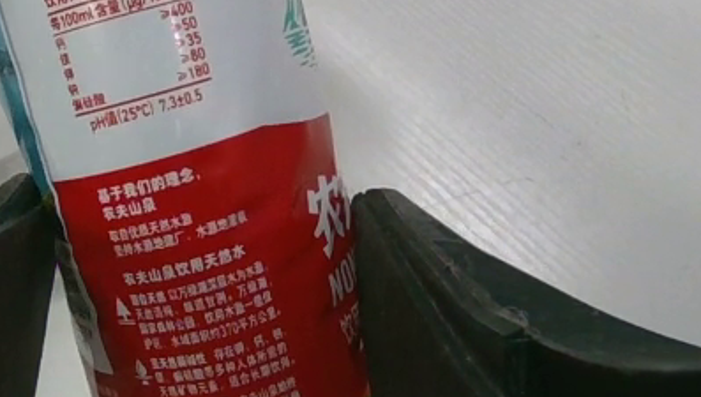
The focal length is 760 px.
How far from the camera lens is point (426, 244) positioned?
0.113 m

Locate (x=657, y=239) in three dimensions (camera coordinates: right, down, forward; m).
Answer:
(0.122, 0.015, 0.337)

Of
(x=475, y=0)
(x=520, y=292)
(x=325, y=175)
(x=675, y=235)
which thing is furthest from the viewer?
(x=475, y=0)

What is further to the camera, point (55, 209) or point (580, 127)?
point (580, 127)

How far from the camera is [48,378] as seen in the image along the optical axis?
0.360m

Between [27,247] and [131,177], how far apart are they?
0.064 feet

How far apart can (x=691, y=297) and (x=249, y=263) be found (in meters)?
0.263

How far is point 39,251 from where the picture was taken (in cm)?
11.6

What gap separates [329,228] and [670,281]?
0.246 meters

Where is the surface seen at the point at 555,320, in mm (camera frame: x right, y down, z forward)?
(21, 13, 88)

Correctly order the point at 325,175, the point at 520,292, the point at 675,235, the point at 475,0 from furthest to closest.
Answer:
1. the point at 475,0
2. the point at 675,235
3. the point at 325,175
4. the point at 520,292

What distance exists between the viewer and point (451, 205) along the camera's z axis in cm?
34.9

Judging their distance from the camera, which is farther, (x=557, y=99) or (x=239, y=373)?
(x=557, y=99)

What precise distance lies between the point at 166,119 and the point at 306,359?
0.143ft

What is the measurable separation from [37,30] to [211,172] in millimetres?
33

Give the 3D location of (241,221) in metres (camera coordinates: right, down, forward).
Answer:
(-0.017, 0.003, 0.115)

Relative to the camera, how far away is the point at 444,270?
10.2cm

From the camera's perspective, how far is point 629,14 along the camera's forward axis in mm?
351

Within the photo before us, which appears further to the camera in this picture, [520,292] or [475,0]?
[475,0]

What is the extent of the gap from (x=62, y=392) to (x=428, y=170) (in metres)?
0.202

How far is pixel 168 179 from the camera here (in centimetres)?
11.0

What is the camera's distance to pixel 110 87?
0.349 ft

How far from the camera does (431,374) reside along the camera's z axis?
9.5 cm
